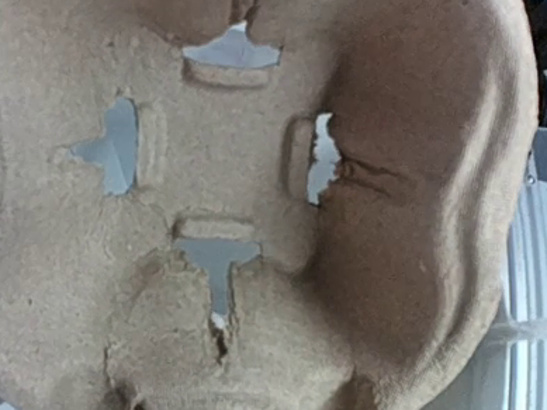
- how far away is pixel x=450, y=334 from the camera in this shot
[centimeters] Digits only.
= 8.5
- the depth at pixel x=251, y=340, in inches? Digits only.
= 3.7
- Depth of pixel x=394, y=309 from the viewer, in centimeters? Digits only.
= 9.2
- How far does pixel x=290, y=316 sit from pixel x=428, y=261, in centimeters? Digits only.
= 3.2
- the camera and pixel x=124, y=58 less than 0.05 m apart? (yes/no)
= no
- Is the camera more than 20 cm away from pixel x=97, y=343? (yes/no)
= no
